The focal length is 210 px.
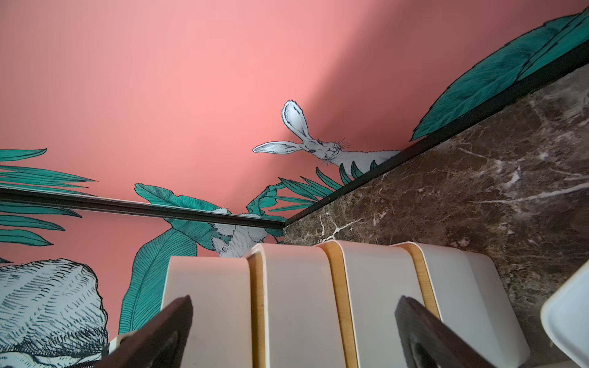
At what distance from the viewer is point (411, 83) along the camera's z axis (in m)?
0.31

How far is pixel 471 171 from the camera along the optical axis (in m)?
0.34

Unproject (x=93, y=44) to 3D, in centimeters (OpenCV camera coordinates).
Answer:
(-25.5, -17.4, 26.4)

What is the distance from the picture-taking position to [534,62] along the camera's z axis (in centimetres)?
28.9

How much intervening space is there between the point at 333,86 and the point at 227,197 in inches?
20.03

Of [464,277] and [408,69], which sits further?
[408,69]

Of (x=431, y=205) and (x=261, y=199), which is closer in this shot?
(x=431, y=205)

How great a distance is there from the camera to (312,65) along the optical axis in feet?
0.93

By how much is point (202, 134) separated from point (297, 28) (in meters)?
0.27

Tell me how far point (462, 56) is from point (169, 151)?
1.815 feet

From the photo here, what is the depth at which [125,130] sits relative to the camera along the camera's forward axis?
1.349 feet

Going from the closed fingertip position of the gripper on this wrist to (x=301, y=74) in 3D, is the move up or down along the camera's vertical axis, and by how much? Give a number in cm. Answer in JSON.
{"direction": "up", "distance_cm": 20.5}

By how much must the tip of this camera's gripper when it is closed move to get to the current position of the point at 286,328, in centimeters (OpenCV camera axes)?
(-0.4, 3.4, 3.9)

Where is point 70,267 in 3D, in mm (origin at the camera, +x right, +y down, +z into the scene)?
(-646, 213, 601)

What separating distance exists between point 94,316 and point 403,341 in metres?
0.84

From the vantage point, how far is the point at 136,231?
70.7cm

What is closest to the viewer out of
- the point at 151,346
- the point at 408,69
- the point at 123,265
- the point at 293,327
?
the point at 151,346

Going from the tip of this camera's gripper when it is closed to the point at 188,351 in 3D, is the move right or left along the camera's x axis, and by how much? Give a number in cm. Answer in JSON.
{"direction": "left", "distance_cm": 5.4}

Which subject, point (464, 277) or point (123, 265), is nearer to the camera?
point (464, 277)

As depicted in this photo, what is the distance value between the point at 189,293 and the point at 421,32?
1.105 feet

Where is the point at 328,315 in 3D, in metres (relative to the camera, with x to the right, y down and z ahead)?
(0.028, 0.087, 0.153)

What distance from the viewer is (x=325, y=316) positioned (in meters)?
0.15

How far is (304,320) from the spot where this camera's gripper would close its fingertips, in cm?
5.9

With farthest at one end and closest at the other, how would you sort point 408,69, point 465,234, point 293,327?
point 465,234 > point 408,69 > point 293,327

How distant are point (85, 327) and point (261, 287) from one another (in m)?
0.77

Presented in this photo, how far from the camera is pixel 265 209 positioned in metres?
0.80

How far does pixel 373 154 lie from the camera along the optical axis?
482 mm
